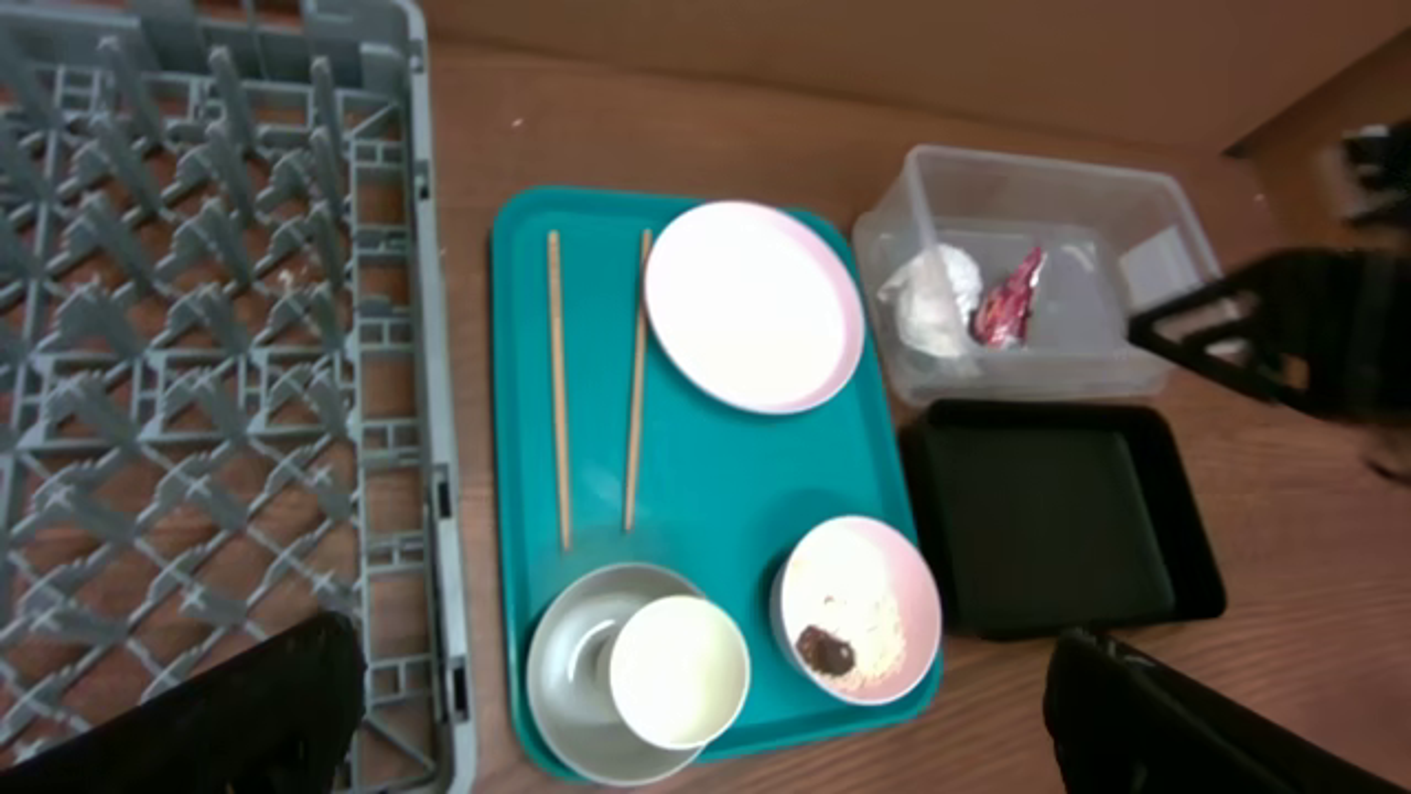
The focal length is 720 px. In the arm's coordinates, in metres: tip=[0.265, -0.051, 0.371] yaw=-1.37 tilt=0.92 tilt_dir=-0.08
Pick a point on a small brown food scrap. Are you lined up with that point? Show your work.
Small brown food scrap: pixel (825, 651)
Where the gripper would land, going straight down: (484, 694)
Gap right in the image ~ 0.214 m
Gap up in the image ~ 0.030 m
Image right, in the arm's axes = (cos(yaw), sin(yaw)) = (cos(-1.37), sin(-1.37)) = (0.199, -0.980)
Image up, in the arm's axes = (-sin(yaw), cos(yaw)) = (0.980, 0.199)
Move = gap right * image right + gap up * image up = 0.214 * (0.199, -0.980) + 0.030 * (0.980, 0.199) = (0.072, -0.204) m
Target = tip + move = (0.265, -0.051) + (0.072, -0.204) = (0.337, -0.255) m
Length of the move = sqrt(0.072**2 + (-0.204)**2) = 0.216 m
Lined up (within 0.02 m)? 0.216 >= 0.02, so no
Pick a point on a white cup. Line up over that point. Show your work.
White cup: pixel (673, 660)
Where the gripper would land, going straight down: (484, 694)
Gap right in the image ~ 0.088 m
Gap up in the image ~ 0.017 m
Image right, in the arm's axes = (cos(yaw), sin(yaw)) = (cos(-1.37), sin(-1.37)) = (0.199, -0.980)
Image up, in the arm's axes = (-sin(yaw), cos(yaw)) = (0.980, 0.199)
Move = gap right * image right + gap up * image up = 0.088 * (0.199, -0.980) + 0.017 * (0.980, 0.199) = (0.034, -0.083) m
Target = tip + move = (0.265, -0.051) + (0.034, -0.083) = (0.299, -0.134) m
Length of the move = sqrt(0.034**2 + (-0.083)**2) = 0.090 m
Lined up before moving (within 0.02 m)? 0.090 >= 0.02, so no
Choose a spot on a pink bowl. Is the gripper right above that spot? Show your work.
Pink bowl: pixel (825, 552)
Where the gripper would land, going straight down: (484, 694)
Gap right in the image ~ 0.222 m
Gap up in the image ~ 0.098 m
Image right, in the arm's axes = (cos(yaw), sin(yaw)) = (cos(-1.37), sin(-1.37)) = (0.199, -0.980)
Image up, in the arm's axes = (-sin(yaw), cos(yaw)) = (0.980, 0.199)
Move = gap right * image right + gap up * image up = 0.222 * (0.199, -0.980) + 0.098 * (0.980, 0.199) = (0.140, -0.198) m
Target = tip + move = (0.265, -0.051) + (0.140, -0.198) = (0.405, -0.249) m
Length of the move = sqrt(0.140**2 + (-0.198)**2) = 0.242 m
Lined up (within 0.02 m)? 0.242 >= 0.02, so no
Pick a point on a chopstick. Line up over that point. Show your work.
Chopstick: pixel (640, 356)
Where the gripper would land, going straight down: (484, 694)
Gap right in the image ~ 0.082 m
Gap up in the image ~ 0.234 m
Image right, in the arm's axes = (cos(yaw), sin(yaw)) = (cos(-1.37), sin(-1.37)) = (0.199, -0.980)
Image up, in the arm's axes = (-sin(yaw), cos(yaw)) = (0.980, 0.199)
Move = gap right * image right + gap up * image up = 0.082 * (0.199, -0.980) + 0.234 * (0.980, 0.199) = (0.246, -0.034) m
Target = tip + move = (0.265, -0.051) + (0.246, -0.034) = (0.511, -0.085) m
Length of the move = sqrt(0.246**2 + (-0.034)**2) = 0.248 m
Lined up before moving (within 0.02 m)? 0.248 >= 0.02, so no
